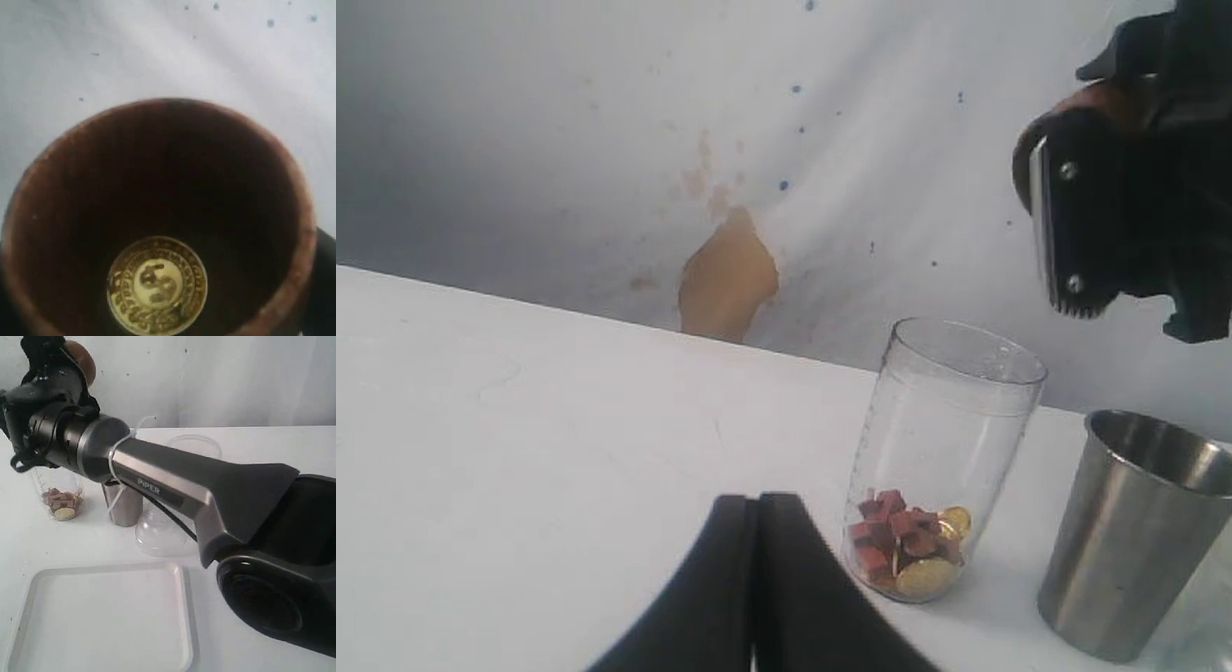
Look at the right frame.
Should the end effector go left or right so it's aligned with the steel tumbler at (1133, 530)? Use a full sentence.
In the photo, the steel tumbler at (1133, 530) is found to the right of the gripper.
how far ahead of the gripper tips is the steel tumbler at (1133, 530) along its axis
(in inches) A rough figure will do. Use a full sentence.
Moving straight along its axis, the tool tip reaches the level of the steel tumbler at (1133, 530) after 9 in.
